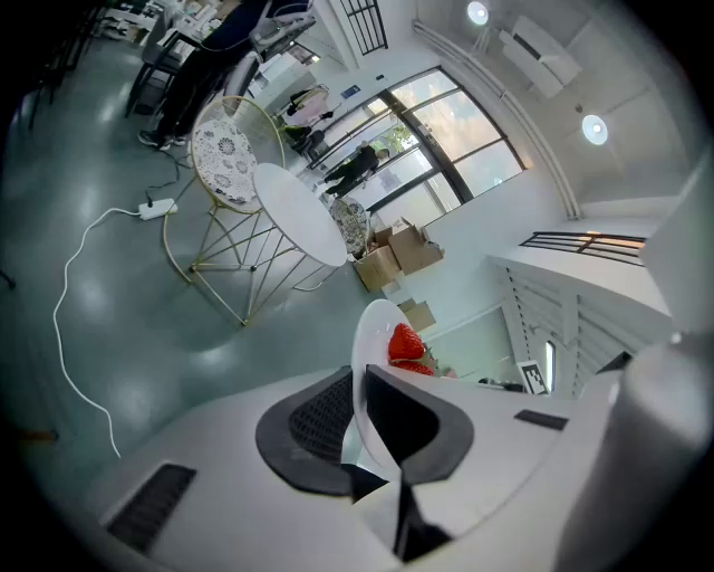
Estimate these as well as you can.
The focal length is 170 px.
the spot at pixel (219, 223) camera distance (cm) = 92.4
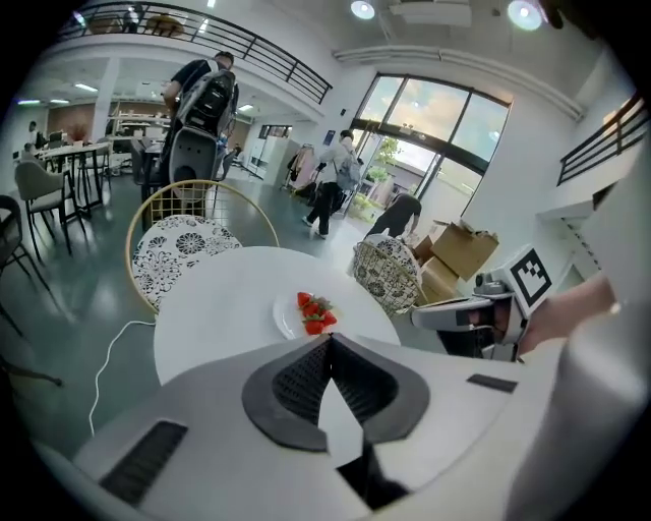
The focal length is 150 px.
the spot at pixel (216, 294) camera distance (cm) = 24.4
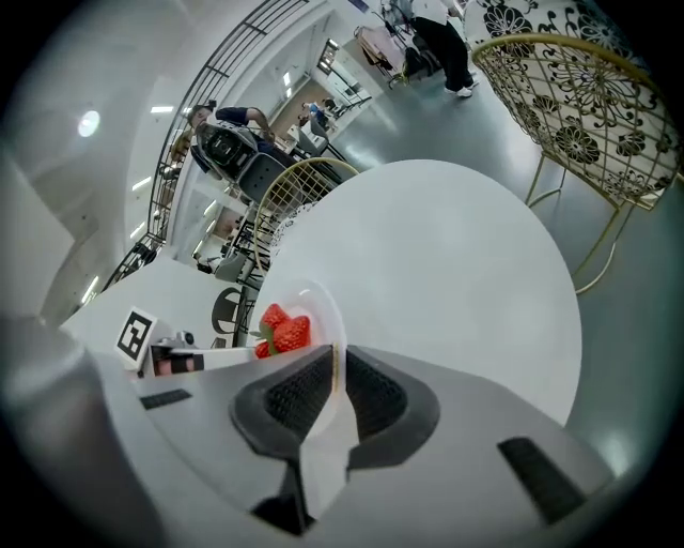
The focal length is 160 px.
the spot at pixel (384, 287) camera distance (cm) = 14.6
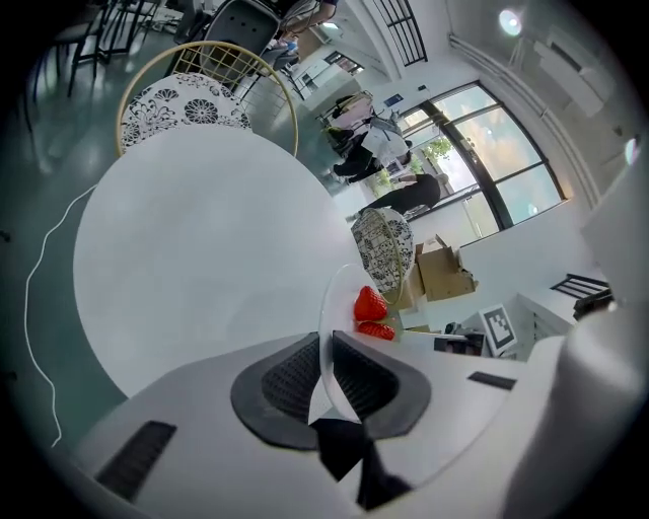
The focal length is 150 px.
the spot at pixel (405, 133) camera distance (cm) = 250.4
